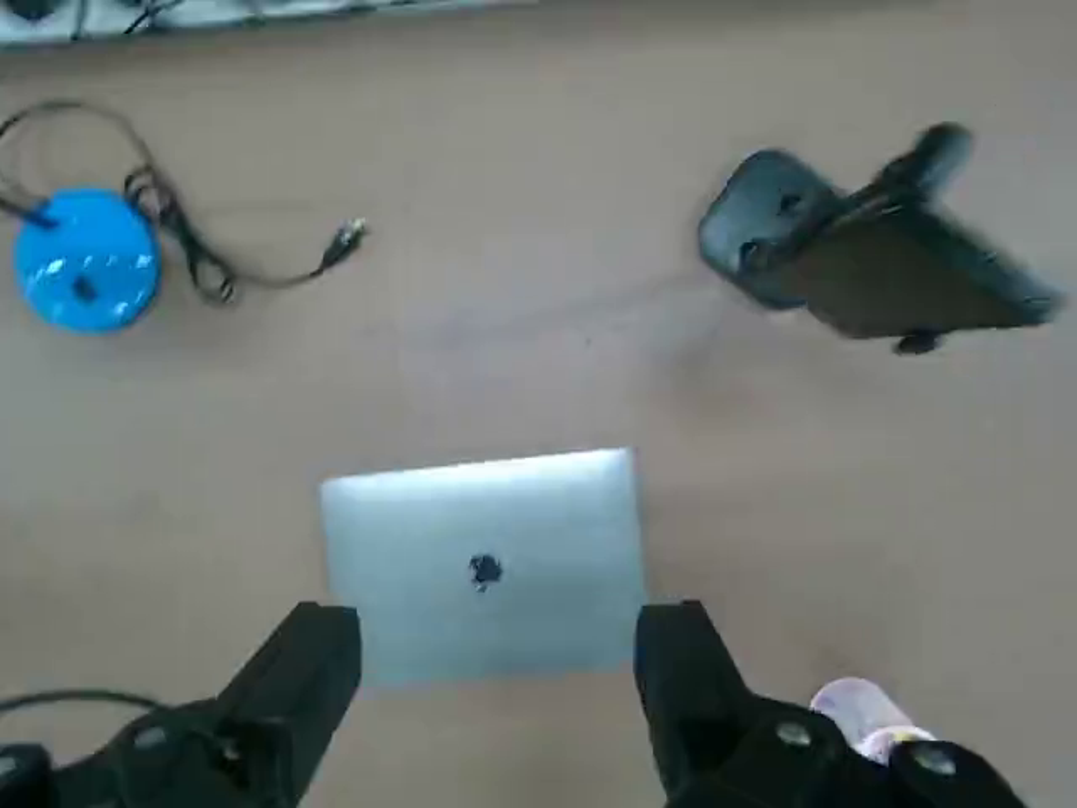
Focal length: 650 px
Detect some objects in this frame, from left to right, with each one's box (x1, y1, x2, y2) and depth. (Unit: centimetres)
black cable: [0, 99, 365, 305], 63.0 cm
blue round device: [15, 189, 160, 332], 62.5 cm
silver laptop: [321, 449, 646, 687], 62.6 cm

